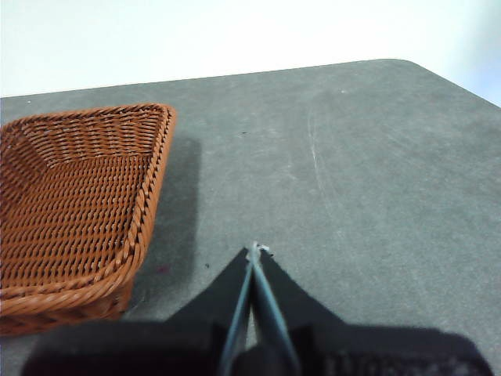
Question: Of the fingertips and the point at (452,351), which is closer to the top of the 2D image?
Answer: the fingertips

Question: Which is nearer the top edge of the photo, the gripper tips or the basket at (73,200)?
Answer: the basket at (73,200)

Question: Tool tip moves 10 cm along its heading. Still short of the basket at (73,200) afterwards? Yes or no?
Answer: yes

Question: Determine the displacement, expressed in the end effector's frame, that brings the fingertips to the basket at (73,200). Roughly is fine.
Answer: left by 7 in, down by 3 in, forward by 8 in

